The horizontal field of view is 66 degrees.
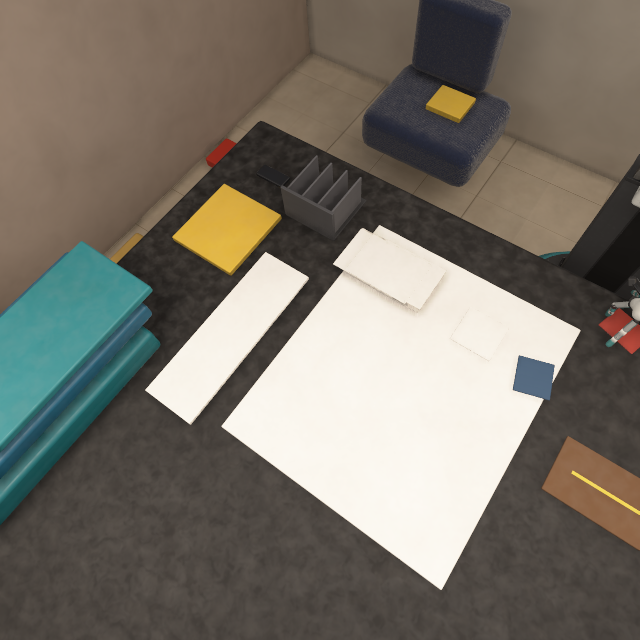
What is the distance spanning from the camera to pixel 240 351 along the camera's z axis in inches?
63.11

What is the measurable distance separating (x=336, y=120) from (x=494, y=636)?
9.056 ft

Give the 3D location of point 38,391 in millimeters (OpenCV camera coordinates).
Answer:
(-794, 202, 1401)

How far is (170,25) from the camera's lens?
2331 mm

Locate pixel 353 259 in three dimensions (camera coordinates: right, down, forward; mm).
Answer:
(117, -210, 1727)

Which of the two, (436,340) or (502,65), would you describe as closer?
(436,340)

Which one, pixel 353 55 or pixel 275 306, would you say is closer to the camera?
pixel 275 306

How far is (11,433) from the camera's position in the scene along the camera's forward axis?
1355 mm

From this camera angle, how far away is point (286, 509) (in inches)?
55.37

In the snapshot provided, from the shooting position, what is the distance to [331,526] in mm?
1380

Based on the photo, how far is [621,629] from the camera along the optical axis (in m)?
1.24

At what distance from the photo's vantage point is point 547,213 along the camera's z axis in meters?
2.69

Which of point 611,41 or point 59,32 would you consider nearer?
point 59,32

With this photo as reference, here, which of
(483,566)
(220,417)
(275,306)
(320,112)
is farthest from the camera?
(320,112)

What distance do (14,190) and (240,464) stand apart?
157.6cm

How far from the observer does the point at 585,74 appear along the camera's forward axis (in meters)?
2.41

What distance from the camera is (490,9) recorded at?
2.07 metres

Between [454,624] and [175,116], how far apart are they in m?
2.57

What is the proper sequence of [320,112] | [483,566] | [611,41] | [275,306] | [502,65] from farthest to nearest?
1. [320,112]
2. [502,65]
3. [611,41]
4. [275,306]
5. [483,566]

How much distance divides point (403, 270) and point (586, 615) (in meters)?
1.09

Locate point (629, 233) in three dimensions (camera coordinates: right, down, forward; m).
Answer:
(1.119, -0.313, 1.795)

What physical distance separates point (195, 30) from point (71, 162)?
2.981ft

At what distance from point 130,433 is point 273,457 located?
1.489 feet
